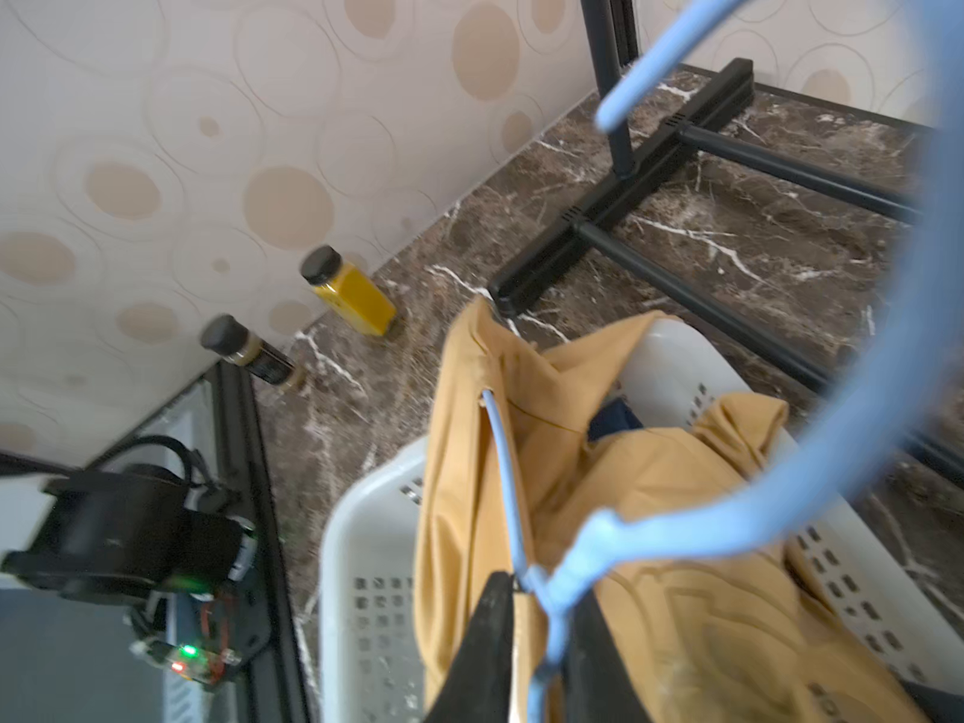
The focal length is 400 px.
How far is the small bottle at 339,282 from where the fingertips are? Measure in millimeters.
roughly 417 millimetres
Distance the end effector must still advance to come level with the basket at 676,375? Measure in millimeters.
roughly 159 millimetres
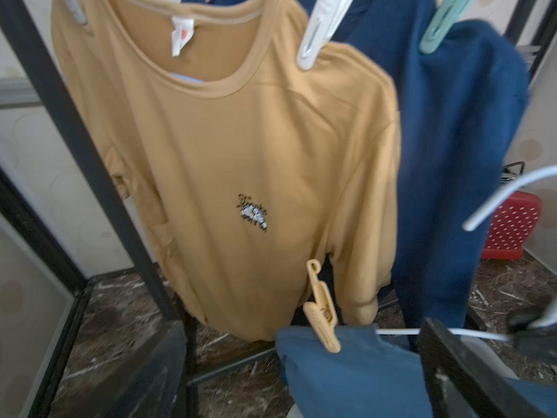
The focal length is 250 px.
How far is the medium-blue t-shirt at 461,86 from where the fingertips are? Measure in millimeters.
roughly 197 millimetres
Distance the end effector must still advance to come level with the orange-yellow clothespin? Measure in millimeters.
roughly 80 millimetres
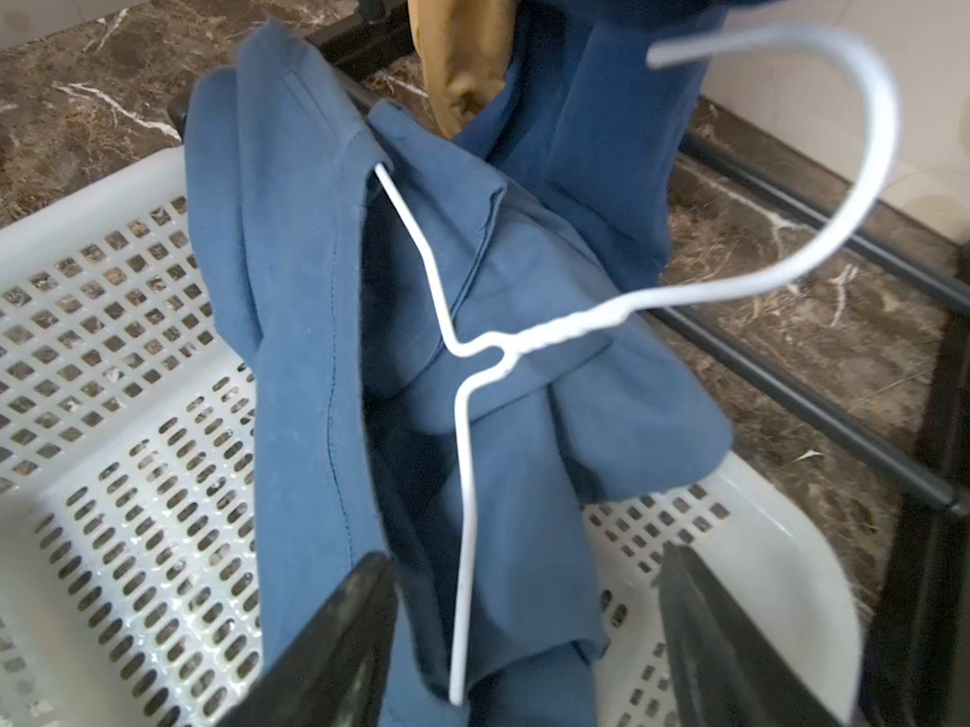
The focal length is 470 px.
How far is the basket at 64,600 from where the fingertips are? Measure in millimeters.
roughly 258 millimetres
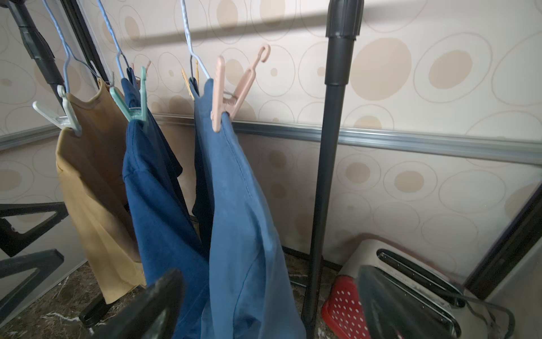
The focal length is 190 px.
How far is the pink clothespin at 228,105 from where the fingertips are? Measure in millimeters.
roughly 127 millimetres
